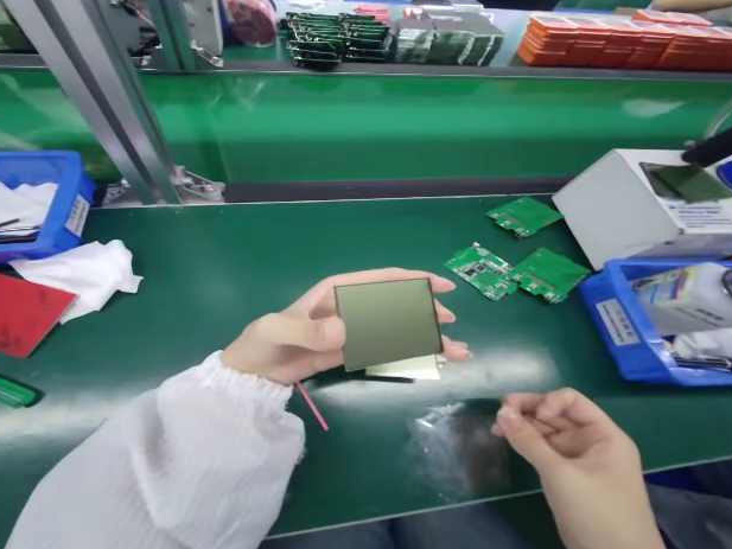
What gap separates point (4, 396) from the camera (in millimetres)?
269

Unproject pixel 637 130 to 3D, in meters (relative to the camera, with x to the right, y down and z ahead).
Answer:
(0.960, -0.685, 1.354)

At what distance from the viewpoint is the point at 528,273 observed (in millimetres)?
405

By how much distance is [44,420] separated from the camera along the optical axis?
0.912ft

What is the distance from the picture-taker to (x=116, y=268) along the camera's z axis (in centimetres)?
31.3

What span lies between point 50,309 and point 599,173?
0.533m

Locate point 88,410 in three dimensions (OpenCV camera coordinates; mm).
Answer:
(-210, 133, 289)

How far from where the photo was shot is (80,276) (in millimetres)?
310

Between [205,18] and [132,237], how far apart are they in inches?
17.69

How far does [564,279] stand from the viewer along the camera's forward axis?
0.401m

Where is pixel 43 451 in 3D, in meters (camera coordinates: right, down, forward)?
(-0.224, 0.160, 0.268)

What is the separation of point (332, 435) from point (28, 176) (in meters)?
0.433

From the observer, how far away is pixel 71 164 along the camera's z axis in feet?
1.015

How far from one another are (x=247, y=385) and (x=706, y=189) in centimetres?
44.3

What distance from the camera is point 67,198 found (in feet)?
0.983

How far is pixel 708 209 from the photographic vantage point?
344 mm
